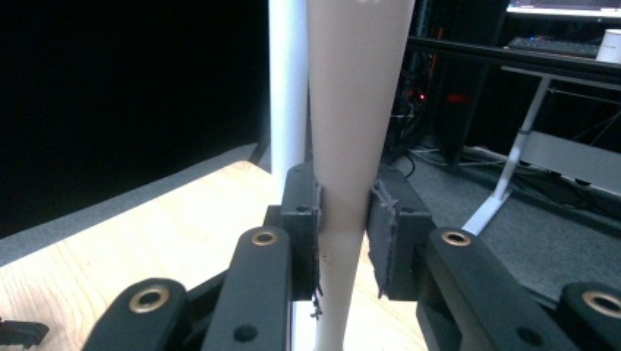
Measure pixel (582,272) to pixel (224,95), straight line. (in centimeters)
165.9 cm
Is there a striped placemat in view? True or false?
false
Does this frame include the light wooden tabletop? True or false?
true
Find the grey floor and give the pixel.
(511,242)
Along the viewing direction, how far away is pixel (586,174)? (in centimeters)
122.6 cm
